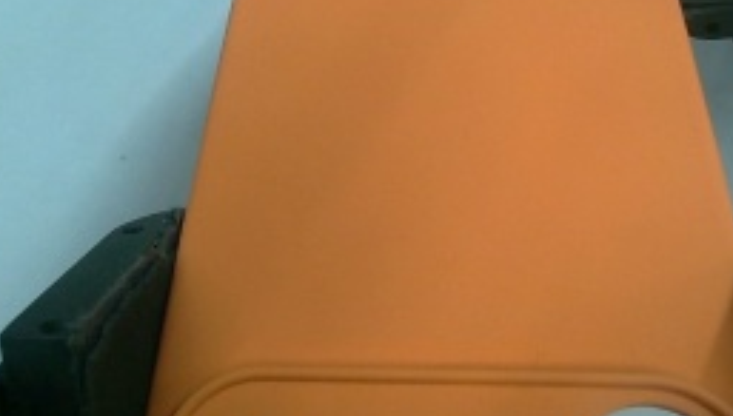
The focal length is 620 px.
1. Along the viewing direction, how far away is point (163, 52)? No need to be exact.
19cm
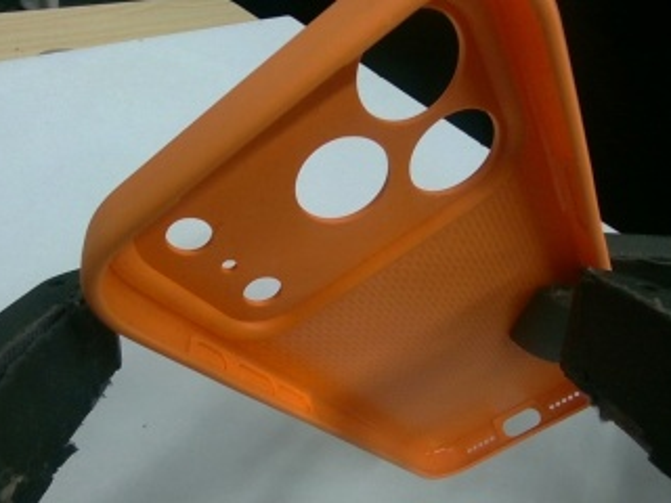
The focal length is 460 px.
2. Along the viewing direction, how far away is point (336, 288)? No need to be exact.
10cm
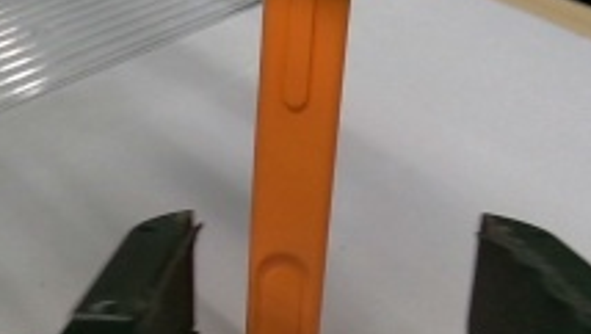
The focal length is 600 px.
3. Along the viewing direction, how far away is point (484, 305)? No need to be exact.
10cm
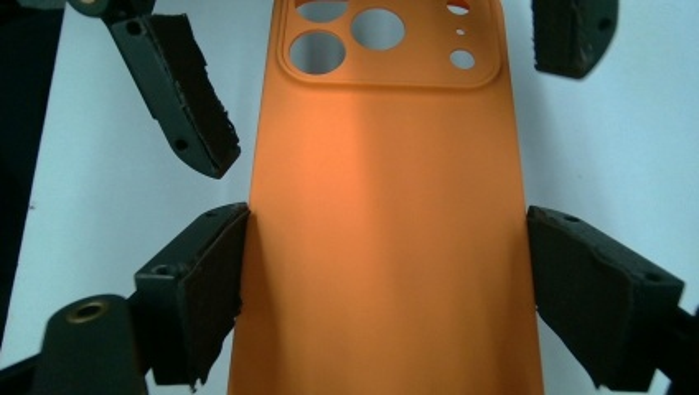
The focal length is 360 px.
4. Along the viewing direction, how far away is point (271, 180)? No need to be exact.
9cm
